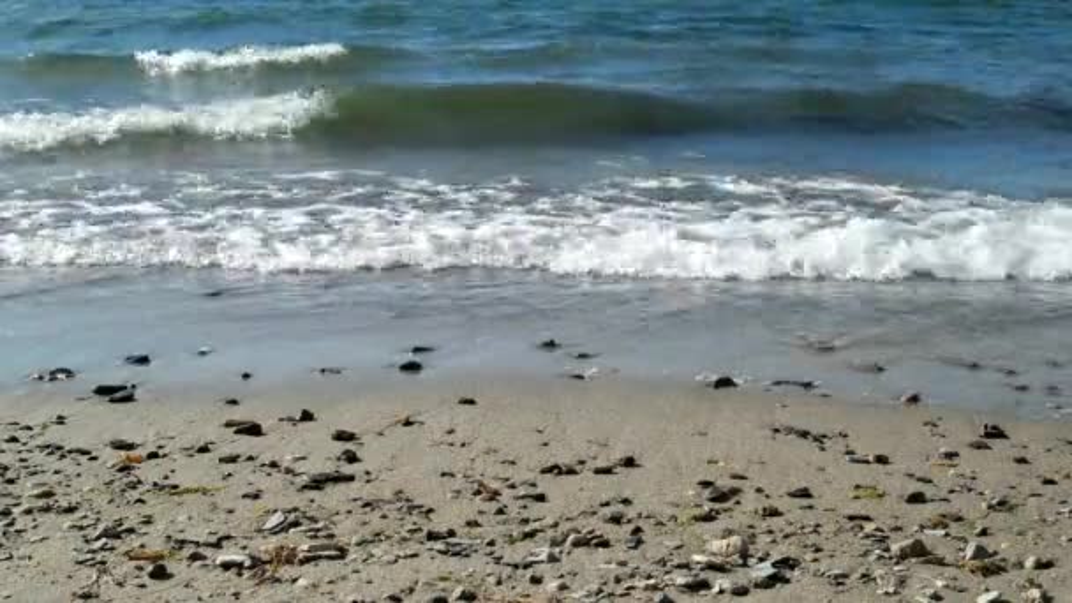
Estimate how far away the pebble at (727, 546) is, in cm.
451.2
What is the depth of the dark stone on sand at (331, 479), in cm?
528.9
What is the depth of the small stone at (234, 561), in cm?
446.5
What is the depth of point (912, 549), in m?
4.492
